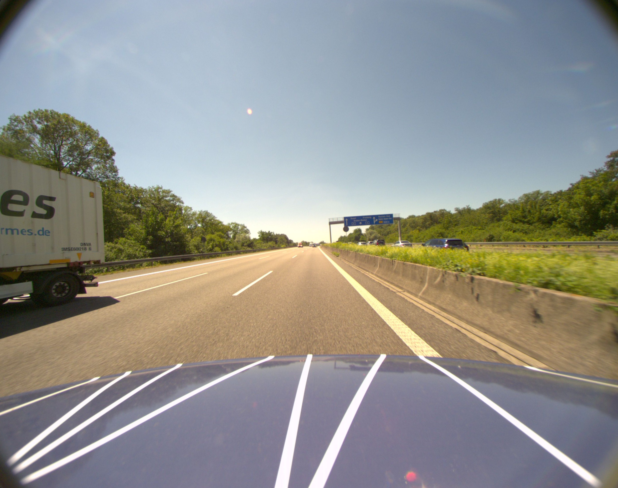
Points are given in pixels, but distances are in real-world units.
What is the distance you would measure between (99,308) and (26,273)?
1733 millimetres

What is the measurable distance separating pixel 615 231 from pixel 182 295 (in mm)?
32910

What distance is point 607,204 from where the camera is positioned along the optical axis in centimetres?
2101

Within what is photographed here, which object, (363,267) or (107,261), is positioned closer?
(107,261)

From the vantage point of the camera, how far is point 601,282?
3036 millimetres

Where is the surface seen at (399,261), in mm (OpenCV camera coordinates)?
(3233, 551, 7833)

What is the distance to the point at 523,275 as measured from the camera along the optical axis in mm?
3969

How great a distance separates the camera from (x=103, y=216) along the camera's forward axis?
743 centimetres

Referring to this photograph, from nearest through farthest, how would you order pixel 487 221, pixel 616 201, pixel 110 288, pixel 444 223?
pixel 110 288 < pixel 616 201 < pixel 487 221 < pixel 444 223

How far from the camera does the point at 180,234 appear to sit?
27.5 metres

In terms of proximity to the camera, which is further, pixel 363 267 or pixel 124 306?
pixel 363 267

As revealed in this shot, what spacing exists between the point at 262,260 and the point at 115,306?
16776 mm

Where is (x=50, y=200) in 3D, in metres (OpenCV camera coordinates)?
(-7.10, -1.24, 5.92)

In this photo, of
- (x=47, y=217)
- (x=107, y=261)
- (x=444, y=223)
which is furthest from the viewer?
(x=444, y=223)

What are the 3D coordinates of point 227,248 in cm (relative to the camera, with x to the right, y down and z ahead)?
(-1640, 35, 4284)

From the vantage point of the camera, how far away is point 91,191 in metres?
7.06

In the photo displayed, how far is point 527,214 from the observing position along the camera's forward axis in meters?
37.0

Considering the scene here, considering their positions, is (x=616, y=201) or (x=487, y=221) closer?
(x=616, y=201)

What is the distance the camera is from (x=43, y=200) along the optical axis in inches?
228

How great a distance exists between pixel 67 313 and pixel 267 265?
480 inches

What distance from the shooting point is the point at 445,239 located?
42080 millimetres

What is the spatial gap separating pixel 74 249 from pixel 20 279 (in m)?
1.25

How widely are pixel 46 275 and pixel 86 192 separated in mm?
2676
